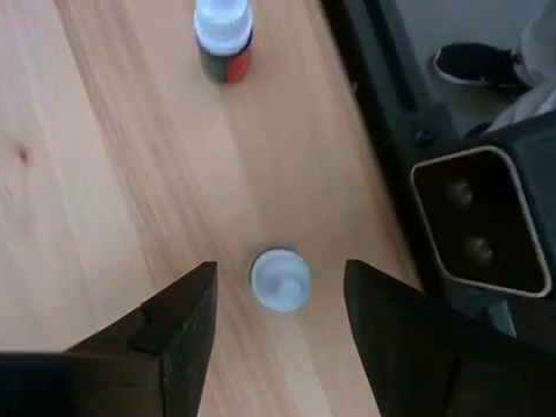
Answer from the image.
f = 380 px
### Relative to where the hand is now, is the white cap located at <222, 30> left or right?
Left.

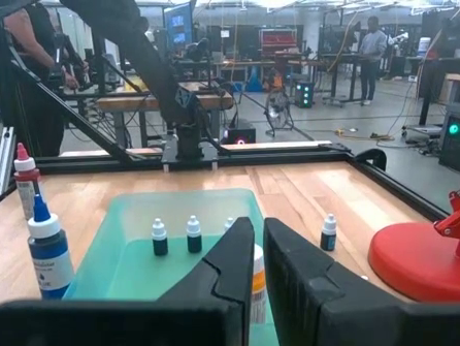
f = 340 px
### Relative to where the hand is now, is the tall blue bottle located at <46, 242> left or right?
Left.

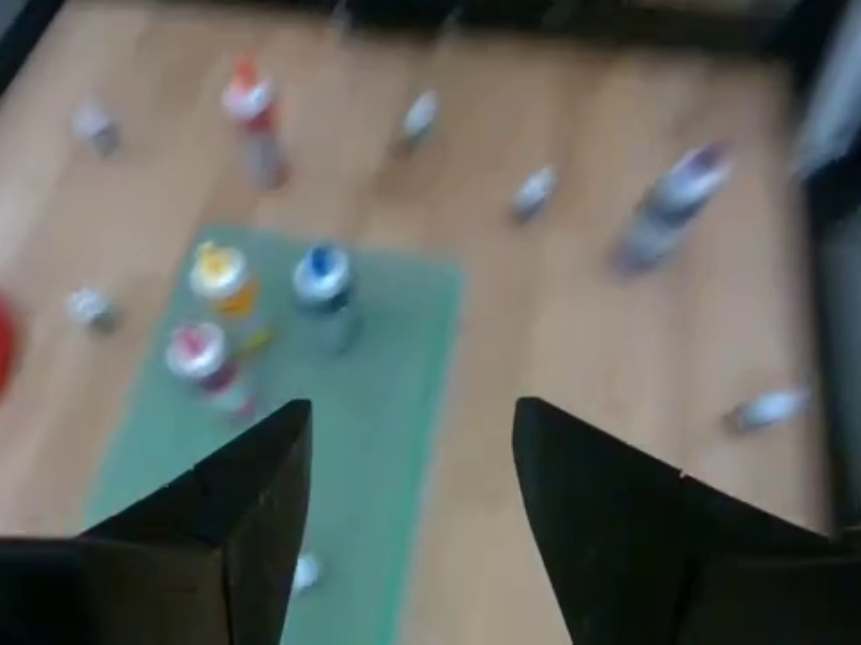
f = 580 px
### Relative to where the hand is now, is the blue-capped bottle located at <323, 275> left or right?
Left.

